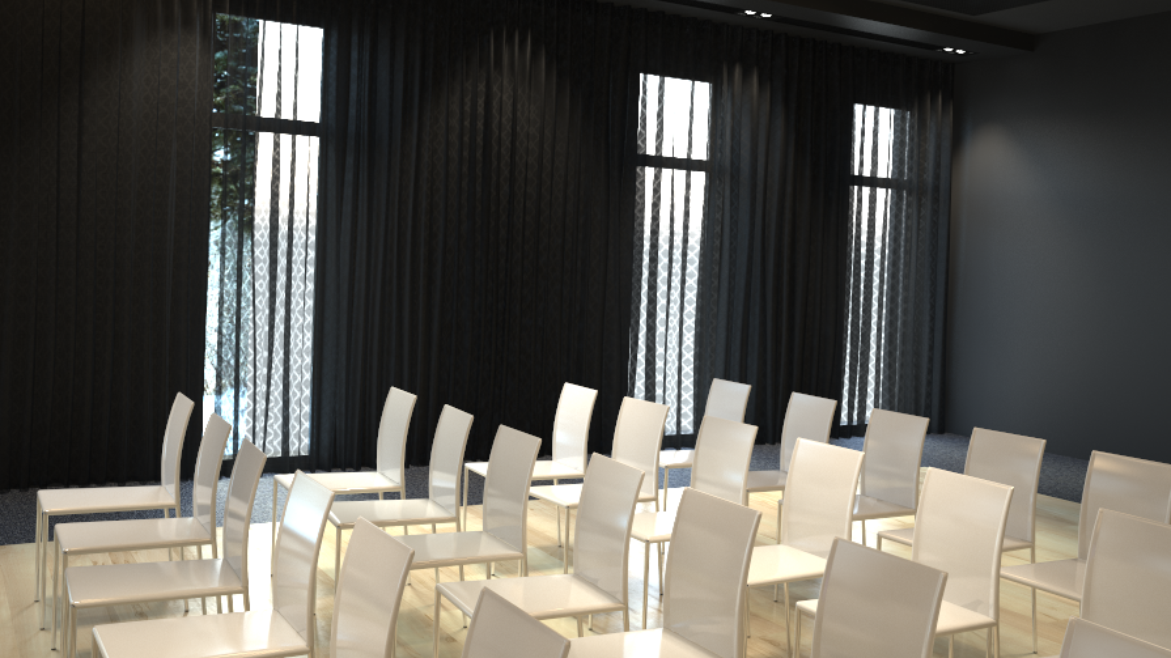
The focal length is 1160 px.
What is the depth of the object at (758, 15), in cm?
924.5
